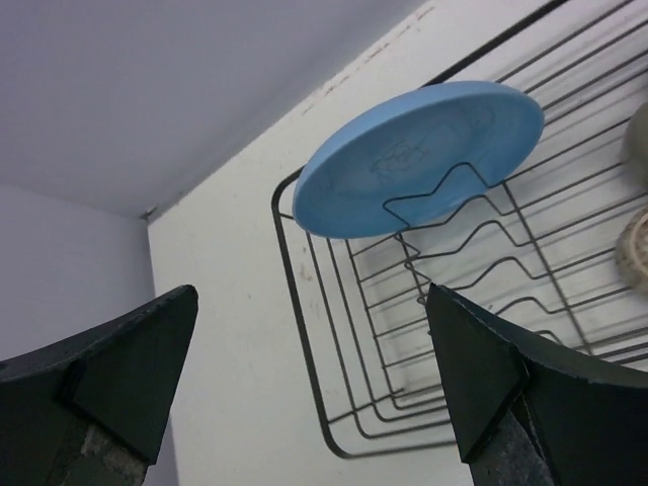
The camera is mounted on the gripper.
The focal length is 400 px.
distance camera to the spot at pixel (x=190, y=20):
0.446 m.
distance camera to the spot at pixel (x=485, y=282):
0.371 m.
distance camera to the spot at pixel (x=29, y=362):
0.077 m.
distance camera to the spot at pixel (x=624, y=270):
0.269 m.
distance camera to the spot at pixel (x=490, y=333):
0.099 m.
distance camera to the spot at pixel (x=535, y=388):
0.078 m.
depth at the spot at pixel (x=300, y=406):
0.464 m.
distance between the spot at pixel (x=190, y=20) and the spot at pixel (x=490, y=333):
0.488 m.
